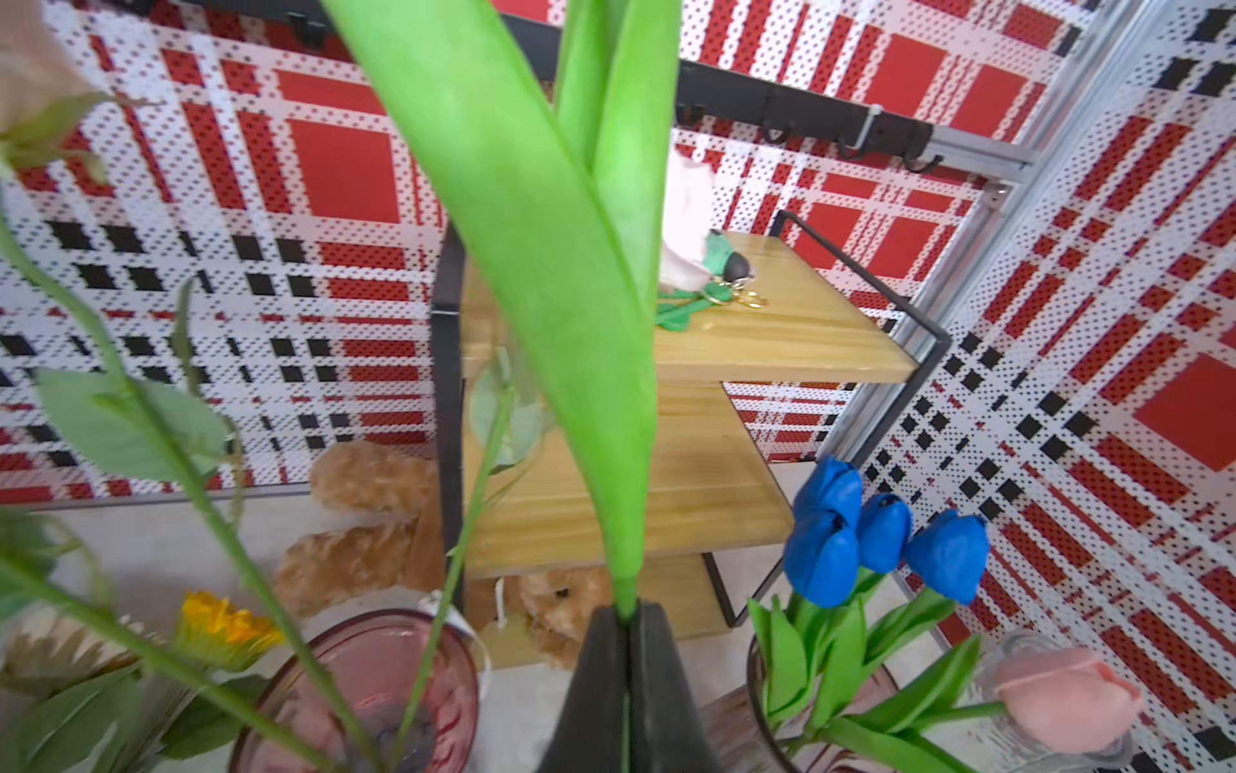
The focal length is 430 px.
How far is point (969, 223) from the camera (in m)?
0.530
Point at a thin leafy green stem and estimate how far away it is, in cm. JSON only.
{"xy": [152, 425], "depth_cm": 16.1}
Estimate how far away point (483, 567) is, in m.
0.304
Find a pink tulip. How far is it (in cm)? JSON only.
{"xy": [1062, 690], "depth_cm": 17.4}
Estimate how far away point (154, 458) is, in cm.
16.3
